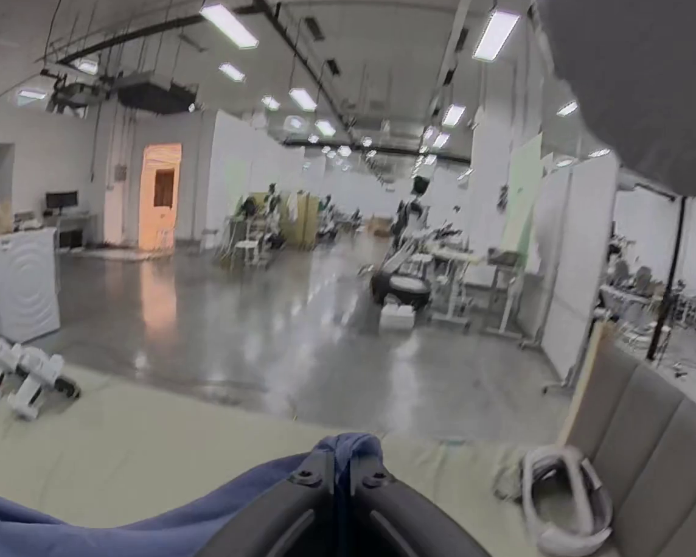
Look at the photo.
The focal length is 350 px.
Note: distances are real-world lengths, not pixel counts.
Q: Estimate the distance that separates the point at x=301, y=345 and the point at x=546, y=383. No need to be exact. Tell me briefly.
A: About 2.0 metres apart.
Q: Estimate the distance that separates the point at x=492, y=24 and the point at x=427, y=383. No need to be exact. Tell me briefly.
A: About 3.9 metres apart.
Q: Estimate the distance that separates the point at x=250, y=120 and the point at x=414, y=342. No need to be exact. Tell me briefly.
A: About 6.5 metres apart.
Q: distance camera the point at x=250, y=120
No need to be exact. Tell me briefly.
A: Somewhere near 7.1 metres.
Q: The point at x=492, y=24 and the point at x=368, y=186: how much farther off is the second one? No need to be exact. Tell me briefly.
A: Roughly 3.9 metres.
